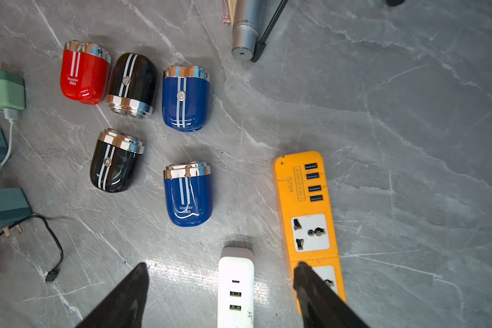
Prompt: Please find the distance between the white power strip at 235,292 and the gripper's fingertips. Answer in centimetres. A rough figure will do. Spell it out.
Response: Fifteen centimetres

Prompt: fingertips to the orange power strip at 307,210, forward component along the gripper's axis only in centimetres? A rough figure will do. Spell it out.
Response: Nine centimetres

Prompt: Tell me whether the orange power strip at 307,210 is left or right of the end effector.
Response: Right

